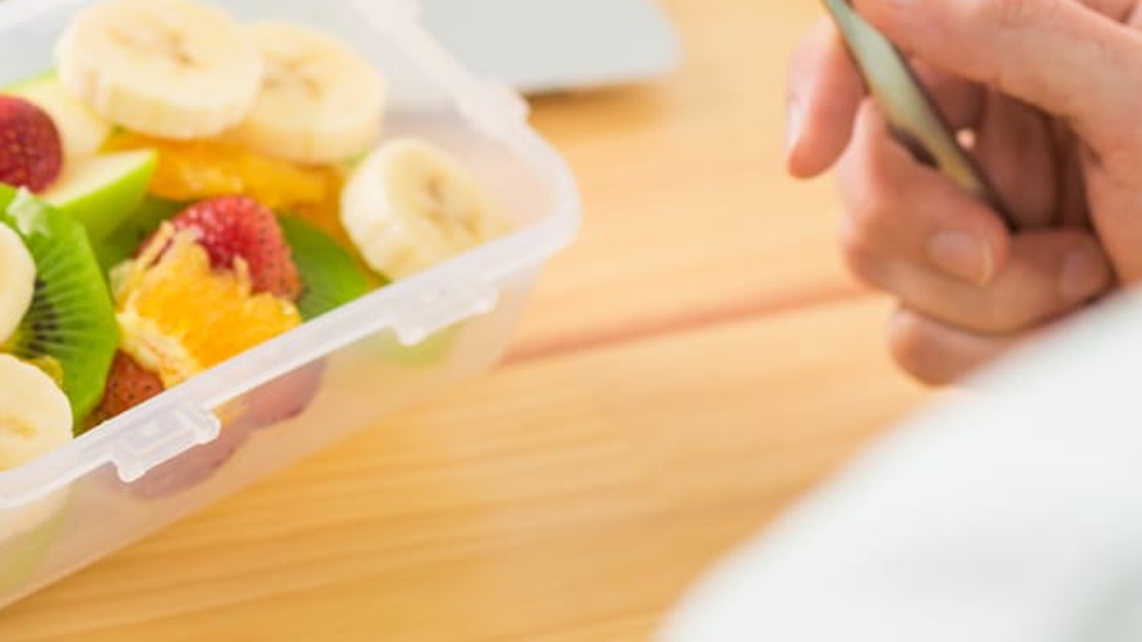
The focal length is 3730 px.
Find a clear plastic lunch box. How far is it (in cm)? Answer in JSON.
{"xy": [203, 410], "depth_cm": 73.4}
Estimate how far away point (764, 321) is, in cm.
86.4
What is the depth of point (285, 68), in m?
0.83
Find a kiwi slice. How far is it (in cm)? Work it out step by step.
Pixel: (65, 306)
Endpoints: (33, 198), (89, 413)
Size in pixels = sqrt((89 - 33)**2 + (413 - 198)**2) = 222 px
Actual size ~ 4.5 cm
Depth = focal length * actual size / size in pixels = 3730 * 4.5 / 222 = 75.6 cm
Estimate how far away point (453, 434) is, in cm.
81.6
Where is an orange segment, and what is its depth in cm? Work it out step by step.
Pixel: (242, 177)
Endpoints: (125, 136), (339, 189)
Size in pixels = sqrt((339 - 125)**2 + (189 - 136)**2) = 220 px
Actual size ~ 4.7 cm
Depth = focal length * actual size / size in pixels = 3730 * 4.7 / 220 = 79.7 cm
